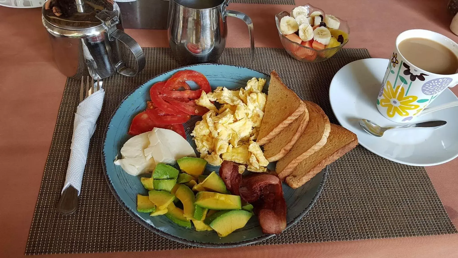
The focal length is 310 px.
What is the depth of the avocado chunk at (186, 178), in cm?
34.2
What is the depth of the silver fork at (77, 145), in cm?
33.5
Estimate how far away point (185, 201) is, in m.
0.320
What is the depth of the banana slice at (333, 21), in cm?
51.7
